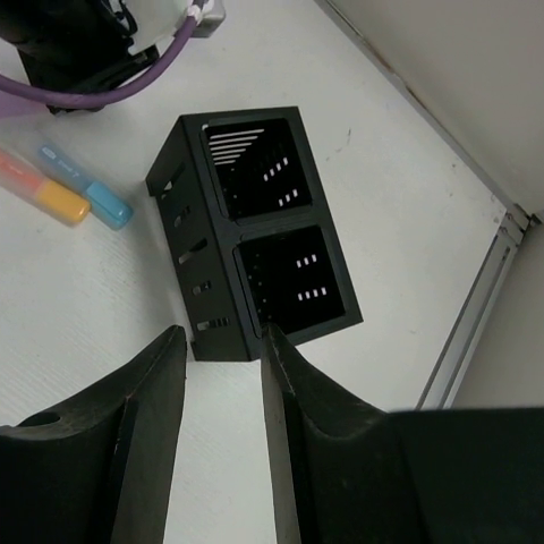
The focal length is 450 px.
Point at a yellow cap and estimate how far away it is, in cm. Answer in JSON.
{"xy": [71, 209], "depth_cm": 39.7}
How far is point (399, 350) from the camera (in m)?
0.534
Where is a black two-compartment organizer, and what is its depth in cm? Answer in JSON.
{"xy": [235, 186], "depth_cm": 46.1}
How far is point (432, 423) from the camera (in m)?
0.033
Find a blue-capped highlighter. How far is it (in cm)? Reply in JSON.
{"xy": [36, 147], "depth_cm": 41.0}
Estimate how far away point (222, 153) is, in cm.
40.3
